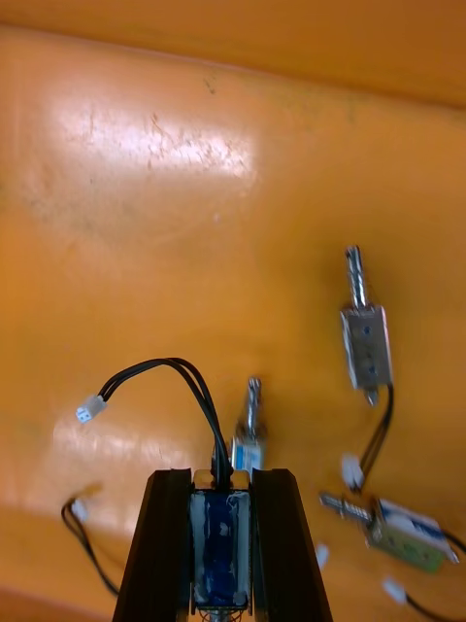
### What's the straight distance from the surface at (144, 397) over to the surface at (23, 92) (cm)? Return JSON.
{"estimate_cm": 13.4}

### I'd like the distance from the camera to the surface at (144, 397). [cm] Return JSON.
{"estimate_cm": 17.0}

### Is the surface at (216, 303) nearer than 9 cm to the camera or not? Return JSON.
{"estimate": false}

